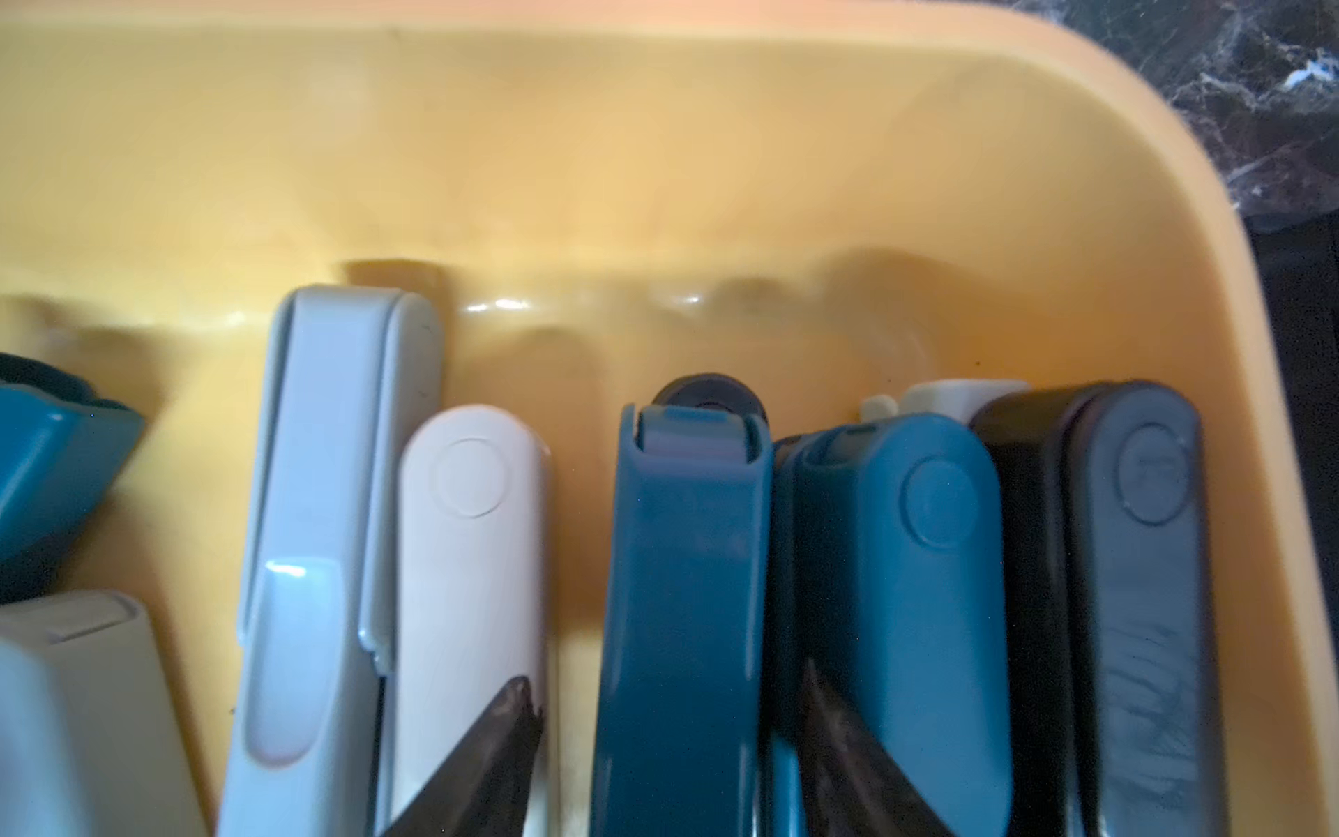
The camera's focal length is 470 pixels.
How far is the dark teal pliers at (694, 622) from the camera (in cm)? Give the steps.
Physical size ~ 2.6 cm
Edges: (605, 619), (763, 626)
Size in the image = sqrt((763 - 605)**2 + (626 - 619)**2) = 158 px
Depth = focal length * physical size / size in the image = 470 * 2.6 / 158 = 7.7 cm
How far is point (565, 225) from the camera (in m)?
0.11
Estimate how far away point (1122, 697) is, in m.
0.08
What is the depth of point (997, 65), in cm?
8.0
